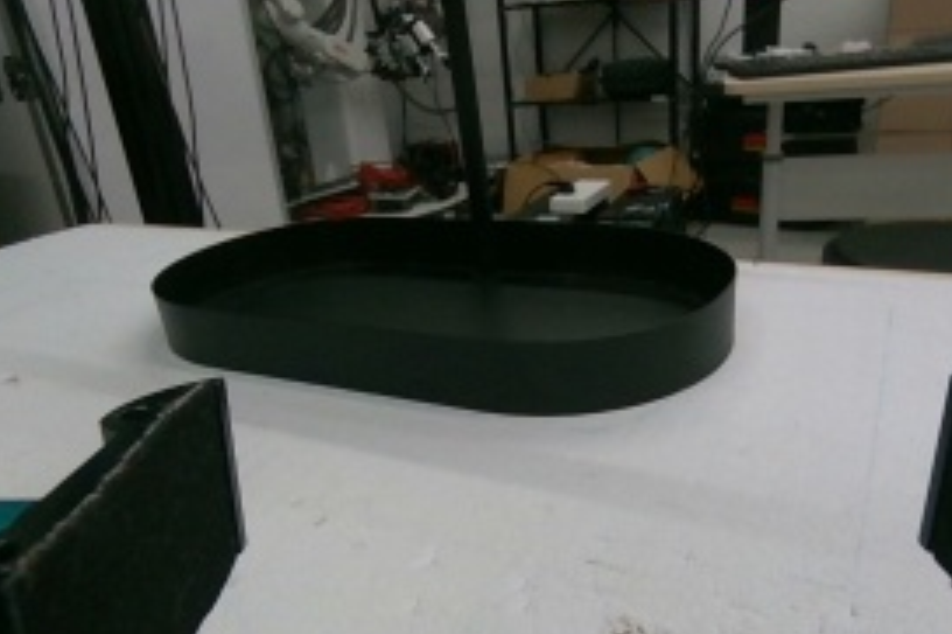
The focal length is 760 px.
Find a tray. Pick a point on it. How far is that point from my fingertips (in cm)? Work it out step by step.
Where the fingertips would meet: pixel (559, 425), depth ≈ 11.2 cm
Tray: pixel (488, 317), depth ≈ 37.6 cm
Ahead = object depth − fingertip depth = 37.6 − 11.2 = 26.4 cm
Right of the fingertips ≈ -1.4 cm
Down from the fingertips ≈ -3.8 cm
Straight-line distance = √(ahead² + right² + down²) = √(26.4² + (-1.4)² + (-3.8)²) = 26.7 cm
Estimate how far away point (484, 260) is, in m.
0.426
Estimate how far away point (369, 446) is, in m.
0.270
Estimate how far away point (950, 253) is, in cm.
107.3
